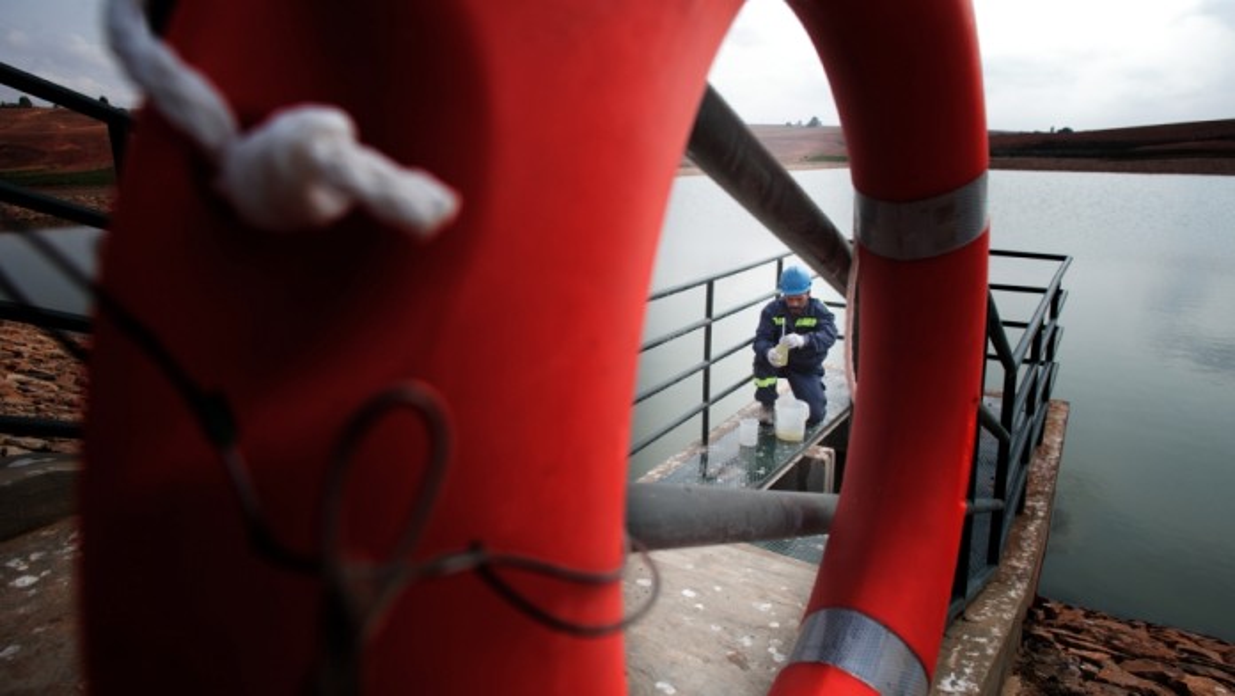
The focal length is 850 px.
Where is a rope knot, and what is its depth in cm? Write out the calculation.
Location: (323, 176)
Edge pixels: (220, 157), (456, 201)
Span in pixels = √((456 − 220)² + (201 − 157)²) = 240 px
Actual span ≈ 6.8 cm
Depth = focal length × actual span ÷ span in pixels = 850 × 6.8 ÷ 240 = 24.1 cm
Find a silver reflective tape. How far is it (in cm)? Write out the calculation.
Location: (921, 222)
Edge pixels: (856, 233), (985, 212)
Span in pixels = √((985 − 856)² + (233 − 212)²) = 131 px
Actual span ≈ 9.8 cm
Depth = focal length × actual span ÷ span in pixels = 850 × 9.8 ÷ 131 = 63.6 cm
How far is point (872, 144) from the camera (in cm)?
61.4
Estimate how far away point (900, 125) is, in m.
0.595
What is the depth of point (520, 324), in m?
0.290
